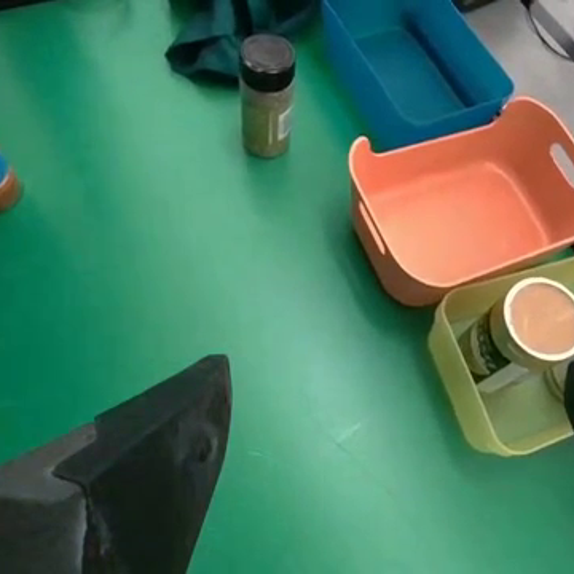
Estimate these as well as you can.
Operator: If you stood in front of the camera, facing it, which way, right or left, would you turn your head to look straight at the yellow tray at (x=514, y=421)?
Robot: left
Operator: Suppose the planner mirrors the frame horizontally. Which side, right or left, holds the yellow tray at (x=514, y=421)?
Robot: left
